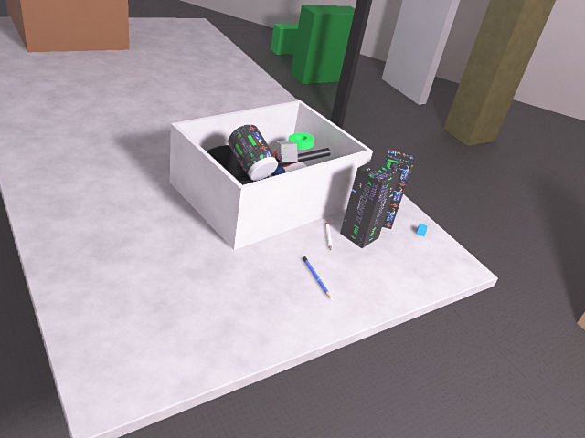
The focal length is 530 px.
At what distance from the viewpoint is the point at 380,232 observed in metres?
1.35

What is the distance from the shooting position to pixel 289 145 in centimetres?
126.0

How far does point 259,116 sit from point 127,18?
2.792ft

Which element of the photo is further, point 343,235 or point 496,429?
point 496,429

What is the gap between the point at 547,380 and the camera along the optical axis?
1.90 metres

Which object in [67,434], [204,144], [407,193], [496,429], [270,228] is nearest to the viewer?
[270,228]

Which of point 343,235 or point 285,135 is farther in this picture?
point 285,135

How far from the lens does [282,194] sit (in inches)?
47.33

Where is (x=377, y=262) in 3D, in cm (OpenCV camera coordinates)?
(20.2, 10.4, 124.8)

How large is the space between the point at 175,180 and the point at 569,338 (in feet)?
5.63

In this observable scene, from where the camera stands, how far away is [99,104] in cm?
164.2

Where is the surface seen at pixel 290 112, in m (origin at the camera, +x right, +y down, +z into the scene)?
(-0.006, -0.301, 1.490)

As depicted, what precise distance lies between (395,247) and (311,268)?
251 mm

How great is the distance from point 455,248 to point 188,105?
0.96 metres

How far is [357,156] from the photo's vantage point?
1.30 meters

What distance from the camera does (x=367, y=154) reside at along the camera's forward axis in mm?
1325

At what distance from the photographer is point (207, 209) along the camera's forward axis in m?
1.25
